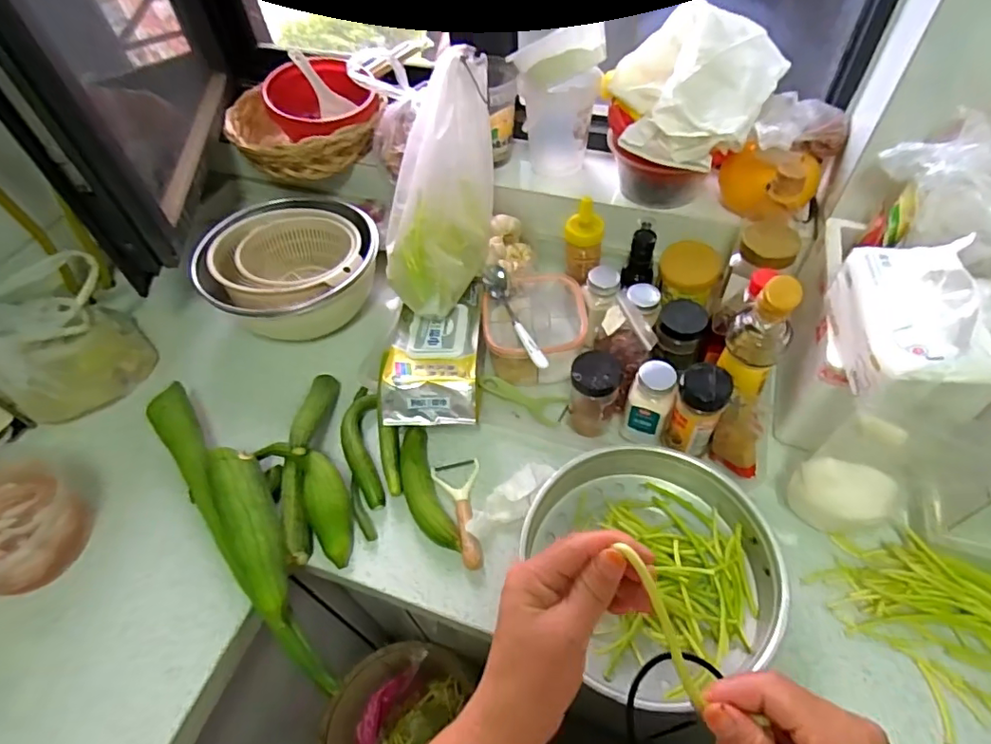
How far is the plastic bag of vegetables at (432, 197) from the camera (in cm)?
71.1
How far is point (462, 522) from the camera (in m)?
0.64
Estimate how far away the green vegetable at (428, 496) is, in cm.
66.1
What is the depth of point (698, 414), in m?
0.60
